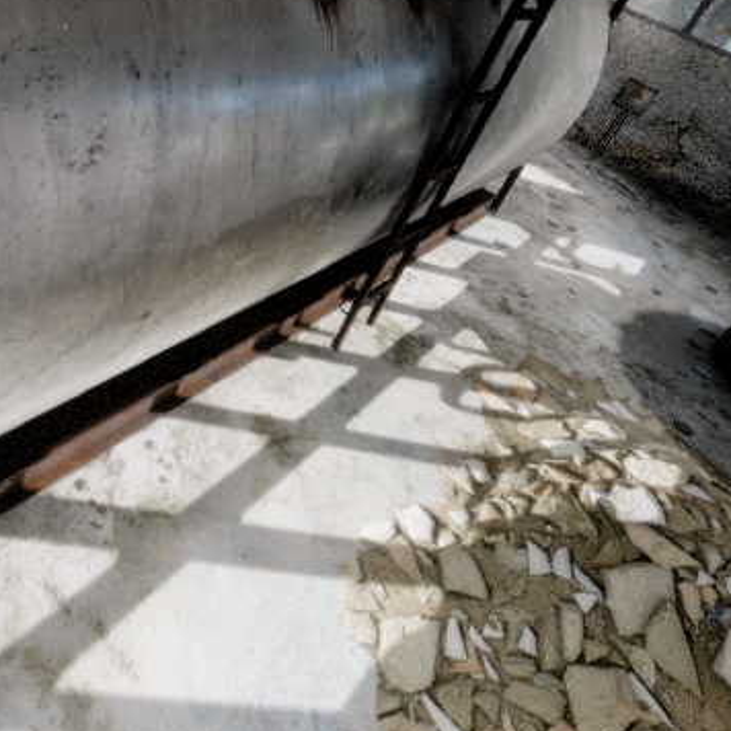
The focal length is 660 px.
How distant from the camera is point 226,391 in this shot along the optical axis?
519cm

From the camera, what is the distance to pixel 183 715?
3545 millimetres

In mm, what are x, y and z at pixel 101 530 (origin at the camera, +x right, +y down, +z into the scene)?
(-1614, 986, 3962)

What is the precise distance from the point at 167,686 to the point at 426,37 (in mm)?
4018

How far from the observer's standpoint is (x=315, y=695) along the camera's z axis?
12.9ft

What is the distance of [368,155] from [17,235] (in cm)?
237

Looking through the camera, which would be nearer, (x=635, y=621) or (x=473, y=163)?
(x=635, y=621)

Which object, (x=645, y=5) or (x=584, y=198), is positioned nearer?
(x=584, y=198)

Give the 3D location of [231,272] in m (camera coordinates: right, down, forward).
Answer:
(-0.71, -0.49, 3.32)

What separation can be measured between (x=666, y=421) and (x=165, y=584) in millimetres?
5645

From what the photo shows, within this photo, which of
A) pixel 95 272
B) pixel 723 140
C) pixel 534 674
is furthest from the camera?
pixel 723 140

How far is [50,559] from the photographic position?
3.71m

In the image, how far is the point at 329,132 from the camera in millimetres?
3370

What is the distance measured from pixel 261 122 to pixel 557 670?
370 centimetres

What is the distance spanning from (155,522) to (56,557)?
628 mm

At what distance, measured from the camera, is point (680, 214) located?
44.0 feet

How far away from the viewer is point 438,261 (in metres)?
8.18

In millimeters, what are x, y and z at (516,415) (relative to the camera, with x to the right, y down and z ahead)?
(1330, 405, 6553)

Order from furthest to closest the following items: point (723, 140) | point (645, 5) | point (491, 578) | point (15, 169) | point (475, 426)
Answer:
point (645, 5) > point (723, 140) > point (475, 426) > point (491, 578) > point (15, 169)

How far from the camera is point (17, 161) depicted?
184 centimetres

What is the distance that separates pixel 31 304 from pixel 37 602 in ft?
6.87

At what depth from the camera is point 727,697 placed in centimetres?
465

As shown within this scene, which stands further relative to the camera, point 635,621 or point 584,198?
point 584,198
